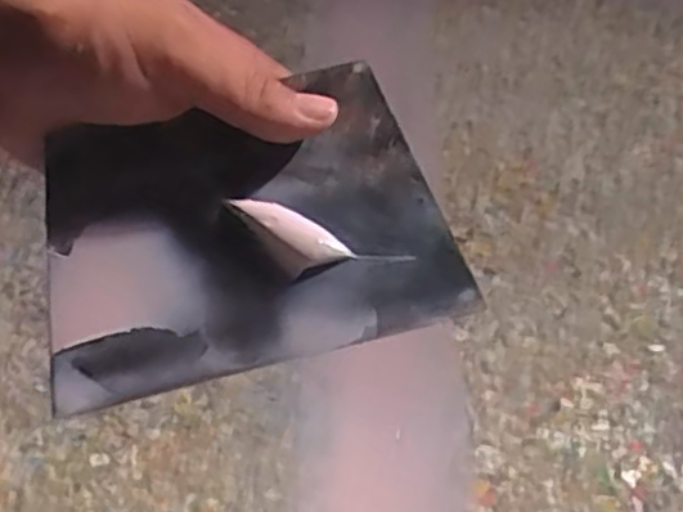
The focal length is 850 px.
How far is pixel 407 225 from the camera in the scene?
0.998ft

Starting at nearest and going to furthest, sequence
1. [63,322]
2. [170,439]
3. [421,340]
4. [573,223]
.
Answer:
[63,322] < [170,439] < [421,340] < [573,223]

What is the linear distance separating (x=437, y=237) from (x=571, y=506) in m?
0.303

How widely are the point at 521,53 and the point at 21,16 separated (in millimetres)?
632

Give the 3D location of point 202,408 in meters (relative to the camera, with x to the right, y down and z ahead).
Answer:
(-0.091, 0.100, 0.560)

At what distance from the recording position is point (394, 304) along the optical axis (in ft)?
0.979

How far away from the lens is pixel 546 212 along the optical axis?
0.700m

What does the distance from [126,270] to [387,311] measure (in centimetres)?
9.2

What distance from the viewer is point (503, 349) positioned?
2.005 ft

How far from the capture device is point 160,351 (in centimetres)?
29.2

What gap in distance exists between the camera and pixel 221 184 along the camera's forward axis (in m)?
0.302

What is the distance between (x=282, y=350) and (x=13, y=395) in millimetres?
327

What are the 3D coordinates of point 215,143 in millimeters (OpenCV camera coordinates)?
(-44, -40, 300)

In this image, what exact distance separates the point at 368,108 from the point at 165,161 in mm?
75

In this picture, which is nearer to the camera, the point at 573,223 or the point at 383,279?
the point at 383,279

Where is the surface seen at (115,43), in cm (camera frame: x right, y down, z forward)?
(-7.1, -6.7, 26.6)

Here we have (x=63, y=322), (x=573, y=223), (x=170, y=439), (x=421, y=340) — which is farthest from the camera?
(x=573, y=223)

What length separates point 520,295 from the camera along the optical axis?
2.096 feet

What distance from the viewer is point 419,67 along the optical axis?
778 millimetres

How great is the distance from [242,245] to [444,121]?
0.477 meters

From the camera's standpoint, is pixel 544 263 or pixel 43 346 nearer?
pixel 43 346

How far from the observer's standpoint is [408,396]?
0.584 metres
